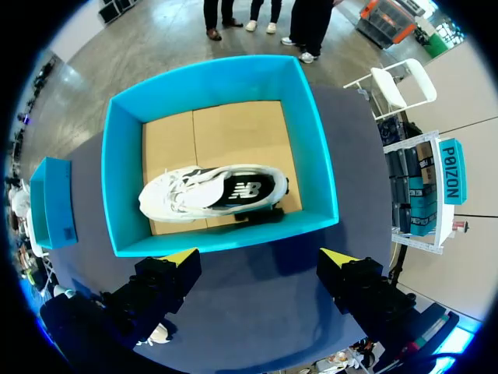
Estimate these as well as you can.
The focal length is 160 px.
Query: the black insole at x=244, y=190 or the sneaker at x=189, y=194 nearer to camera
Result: the sneaker
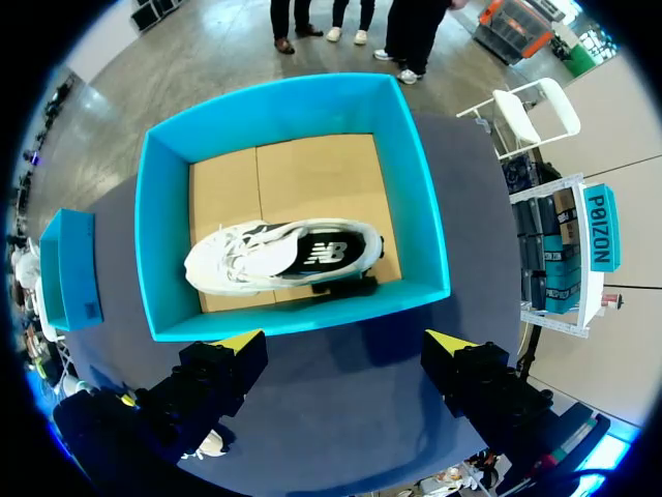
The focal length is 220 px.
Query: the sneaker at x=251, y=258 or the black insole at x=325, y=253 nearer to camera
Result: the sneaker
